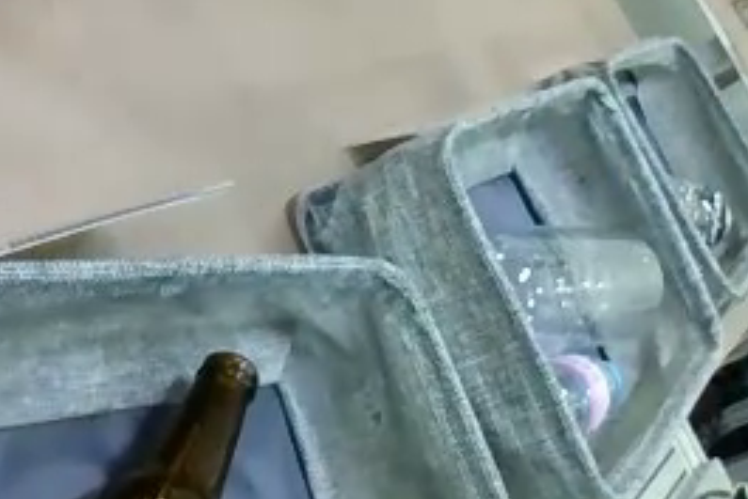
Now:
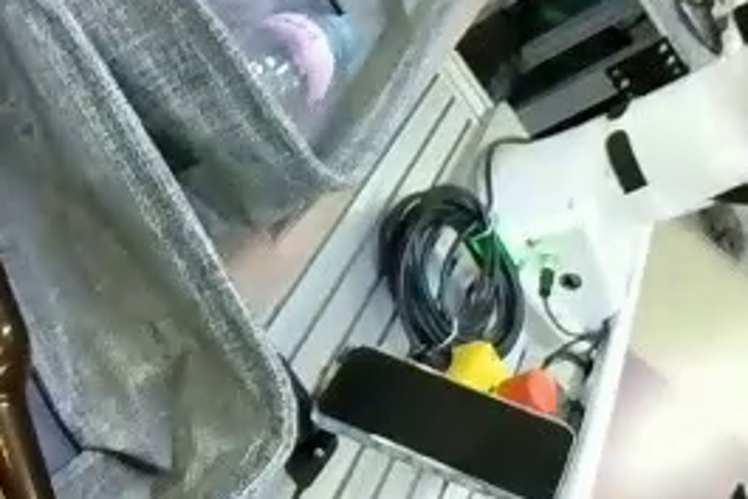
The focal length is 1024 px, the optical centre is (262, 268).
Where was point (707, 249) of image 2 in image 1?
out of view
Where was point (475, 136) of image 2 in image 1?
[689, 486]
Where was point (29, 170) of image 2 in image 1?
[375, 451]
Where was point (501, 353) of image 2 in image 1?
out of view
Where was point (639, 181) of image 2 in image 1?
out of view
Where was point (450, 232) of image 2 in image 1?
out of view
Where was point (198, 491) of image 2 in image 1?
out of view
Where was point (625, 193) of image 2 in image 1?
out of view
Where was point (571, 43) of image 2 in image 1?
out of view
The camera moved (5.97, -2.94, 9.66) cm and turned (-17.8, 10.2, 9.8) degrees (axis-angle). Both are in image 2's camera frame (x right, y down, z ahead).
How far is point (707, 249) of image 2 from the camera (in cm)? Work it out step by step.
In image 1: out of view, so can't triangulate
Depth ~ 109.7 cm
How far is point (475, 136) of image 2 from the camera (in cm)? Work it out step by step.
In image 1: (689, 486)
Lens distortion: too large to triangulate
Depth ~ 100.7 cm
